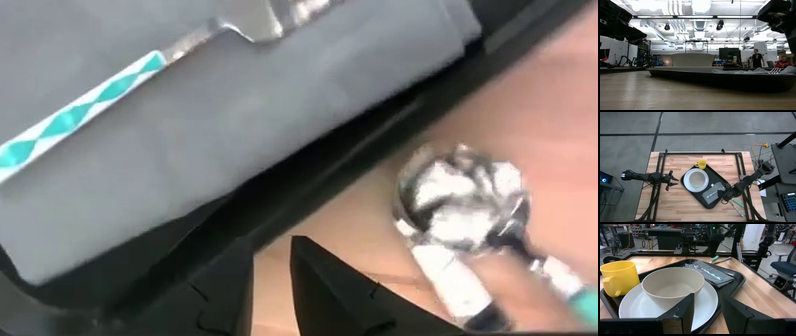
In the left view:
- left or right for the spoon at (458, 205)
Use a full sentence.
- Compared with the jaws, the spoon at (458, 205) is off to the right.
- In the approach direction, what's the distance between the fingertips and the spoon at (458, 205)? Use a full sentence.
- Measured along the approach axis, the fingertips are short of the spoon at (458, 205) by 46 millimeters.
